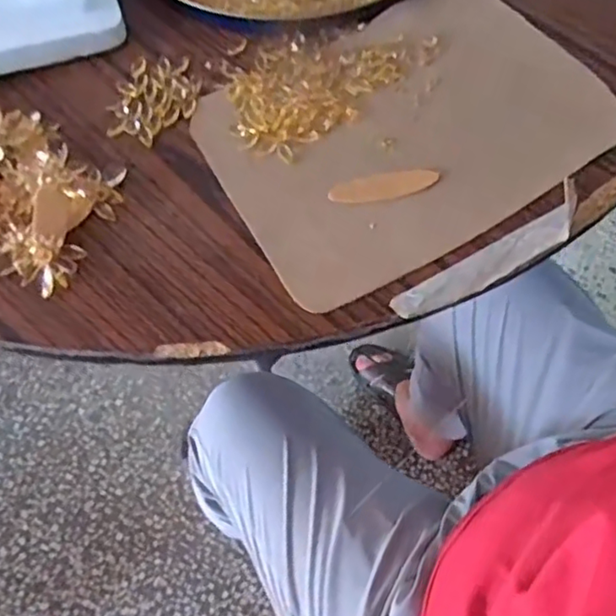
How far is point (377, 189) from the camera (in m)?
0.389
